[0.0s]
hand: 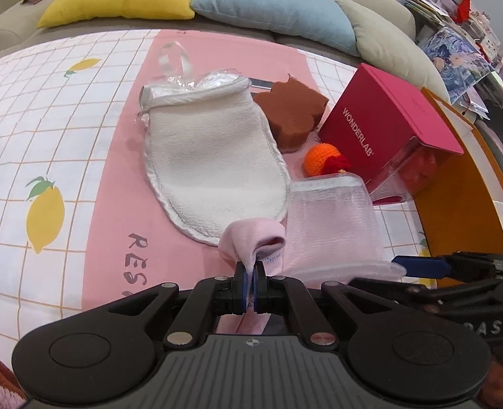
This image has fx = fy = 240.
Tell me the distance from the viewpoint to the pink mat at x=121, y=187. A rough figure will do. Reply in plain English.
It's 20 centimeters away.
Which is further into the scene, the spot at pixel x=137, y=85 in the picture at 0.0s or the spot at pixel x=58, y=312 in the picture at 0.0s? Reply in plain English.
Probably the spot at pixel x=137, y=85 in the picture at 0.0s.
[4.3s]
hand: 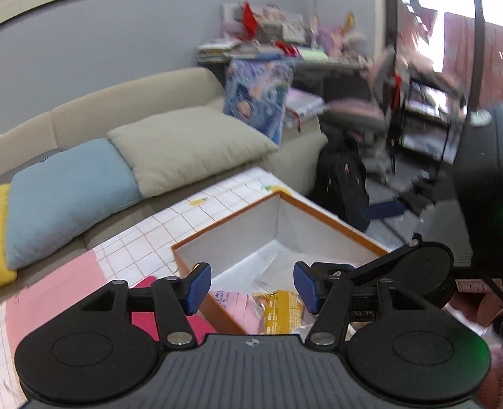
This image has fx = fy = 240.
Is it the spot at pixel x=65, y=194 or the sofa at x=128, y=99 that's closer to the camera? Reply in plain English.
That's the spot at pixel x=65, y=194.
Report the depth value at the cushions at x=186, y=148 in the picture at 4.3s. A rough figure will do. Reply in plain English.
61 centimeters.
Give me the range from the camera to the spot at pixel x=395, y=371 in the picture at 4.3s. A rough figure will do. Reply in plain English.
That's 4 centimeters.
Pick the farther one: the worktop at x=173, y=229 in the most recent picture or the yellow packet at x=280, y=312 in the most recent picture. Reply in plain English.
The worktop is the farther one.
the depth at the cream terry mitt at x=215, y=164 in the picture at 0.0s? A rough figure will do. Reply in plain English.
It's roughly 22 centimeters from the lens.
